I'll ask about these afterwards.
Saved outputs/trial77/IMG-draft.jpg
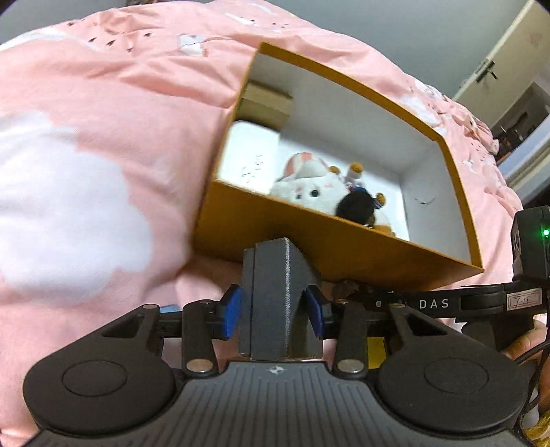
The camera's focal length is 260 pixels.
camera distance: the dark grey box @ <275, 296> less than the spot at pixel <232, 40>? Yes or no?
yes
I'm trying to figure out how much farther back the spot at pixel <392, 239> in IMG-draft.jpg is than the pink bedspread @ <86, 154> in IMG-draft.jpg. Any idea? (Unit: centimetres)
4.8 cm
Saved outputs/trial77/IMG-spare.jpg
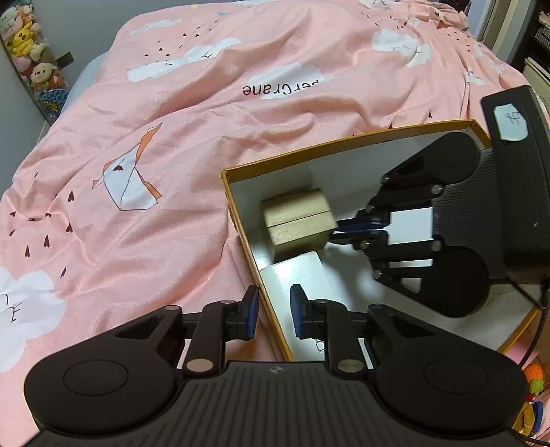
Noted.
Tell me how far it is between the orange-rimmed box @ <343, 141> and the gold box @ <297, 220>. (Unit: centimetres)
6.9 cm
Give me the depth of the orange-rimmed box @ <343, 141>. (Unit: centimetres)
17.3 cm
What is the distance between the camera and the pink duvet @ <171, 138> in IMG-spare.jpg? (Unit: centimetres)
24.8 cm
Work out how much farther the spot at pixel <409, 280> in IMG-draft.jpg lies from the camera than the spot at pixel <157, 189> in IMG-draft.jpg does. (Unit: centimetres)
7.4 cm
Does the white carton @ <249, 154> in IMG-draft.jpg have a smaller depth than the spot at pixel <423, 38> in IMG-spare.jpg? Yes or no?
yes
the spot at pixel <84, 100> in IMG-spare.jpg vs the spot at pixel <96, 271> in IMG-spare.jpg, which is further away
the spot at pixel <84, 100> in IMG-spare.jpg
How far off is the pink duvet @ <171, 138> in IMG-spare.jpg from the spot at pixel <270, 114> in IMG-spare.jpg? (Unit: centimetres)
12.0 cm
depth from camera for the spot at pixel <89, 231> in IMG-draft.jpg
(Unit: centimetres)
9.7 cm
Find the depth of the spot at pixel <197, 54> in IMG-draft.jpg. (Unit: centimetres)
25.9 cm
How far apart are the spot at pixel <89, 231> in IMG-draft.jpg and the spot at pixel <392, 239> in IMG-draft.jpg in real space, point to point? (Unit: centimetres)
17.4 cm
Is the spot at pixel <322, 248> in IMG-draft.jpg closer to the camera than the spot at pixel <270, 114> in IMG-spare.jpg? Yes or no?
yes
